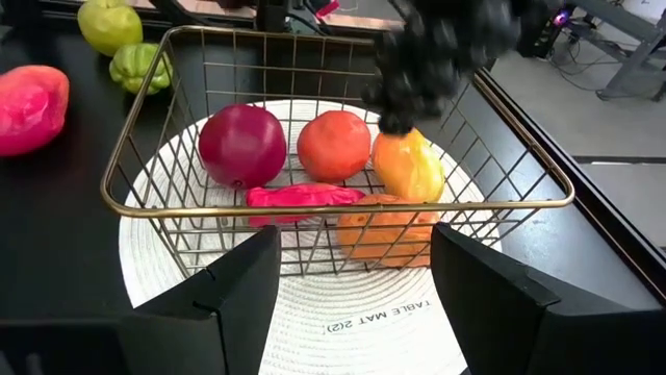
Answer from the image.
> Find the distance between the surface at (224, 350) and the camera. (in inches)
2.4 inches.
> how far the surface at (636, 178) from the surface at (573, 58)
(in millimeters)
1624 millimeters.
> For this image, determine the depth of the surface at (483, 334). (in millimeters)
76 millimeters.
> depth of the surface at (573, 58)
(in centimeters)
306.9 centimeters.
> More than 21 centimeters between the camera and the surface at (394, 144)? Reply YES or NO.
YES.
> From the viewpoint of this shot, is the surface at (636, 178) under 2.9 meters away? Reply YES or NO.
YES.
